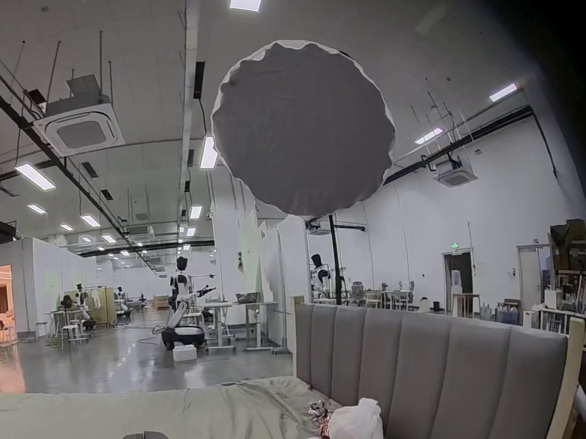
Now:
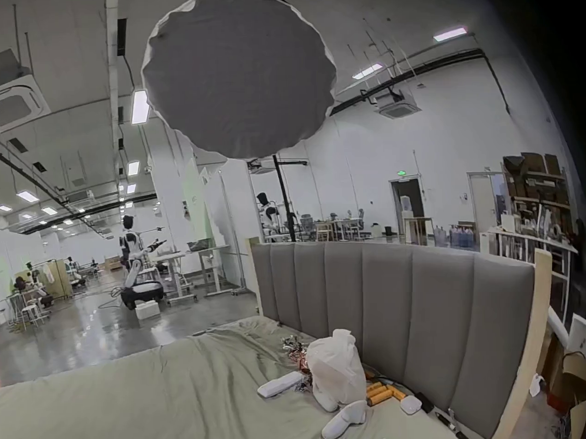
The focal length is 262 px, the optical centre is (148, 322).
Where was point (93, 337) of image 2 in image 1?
[127, 369]
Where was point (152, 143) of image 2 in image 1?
[217, 191]
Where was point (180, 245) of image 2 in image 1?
[228, 295]
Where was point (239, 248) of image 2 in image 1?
[285, 307]
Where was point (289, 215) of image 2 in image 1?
[337, 279]
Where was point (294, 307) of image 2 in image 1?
[327, 371]
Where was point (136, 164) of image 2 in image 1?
[199, 208]
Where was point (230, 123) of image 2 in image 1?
[290, 178]
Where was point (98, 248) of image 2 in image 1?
[150, 284]
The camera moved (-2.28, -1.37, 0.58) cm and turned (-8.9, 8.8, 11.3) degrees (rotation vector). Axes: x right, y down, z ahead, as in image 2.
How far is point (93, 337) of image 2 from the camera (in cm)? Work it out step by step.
Same point in image 1: (127, 369)
Lens distortion: small
With the camera's turn undone = (127, 369) rotated by (8.9, -8.8, -11.3) degrees = (92, 336)
Parallax in x = 92 - 93 = -1 px, too small to triangulate
Depth by eye ~ 358.6 cm
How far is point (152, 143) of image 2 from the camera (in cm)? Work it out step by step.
Same point in image 1: (217, 191)
Lens distortion: too large to triangulate
Depth by eye ~ 554.0 cm
